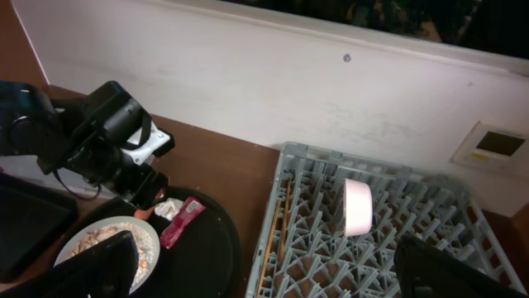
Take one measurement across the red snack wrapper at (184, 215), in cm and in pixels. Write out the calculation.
Physical size ≈ 12.3 cm
Edge pixels: (161, 243), (197, 201)
Apparent size = √((197 - 161)² + (243 - 201)²) = 55 px
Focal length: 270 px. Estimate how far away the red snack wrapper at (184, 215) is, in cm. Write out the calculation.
Distance = focal length × physical size / apparent size = 270 × 12.3 / 55 = 60.4 cm
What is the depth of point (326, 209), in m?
0.677
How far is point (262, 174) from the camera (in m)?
0.782
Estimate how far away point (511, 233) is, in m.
0.710
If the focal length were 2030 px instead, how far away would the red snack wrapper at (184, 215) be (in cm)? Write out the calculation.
Distance = focal length × physical size / apparent size = 2030 × 12.3 / 55 = 454.0 cm
